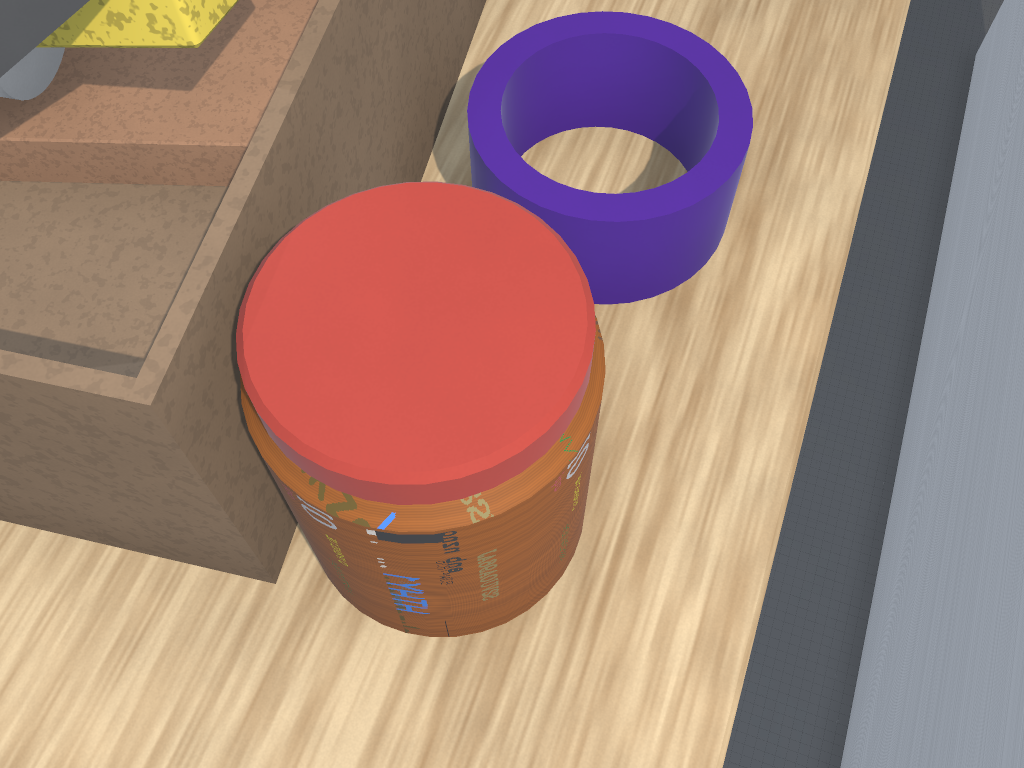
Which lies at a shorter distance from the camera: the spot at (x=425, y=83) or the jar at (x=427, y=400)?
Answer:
The jar at (x=427, y=400).
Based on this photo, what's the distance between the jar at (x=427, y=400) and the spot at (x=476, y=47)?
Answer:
Around 0.262 m.
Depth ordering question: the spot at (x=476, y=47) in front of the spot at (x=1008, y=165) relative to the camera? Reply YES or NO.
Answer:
YES.
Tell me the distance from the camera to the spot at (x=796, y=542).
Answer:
Around 1.199 m.
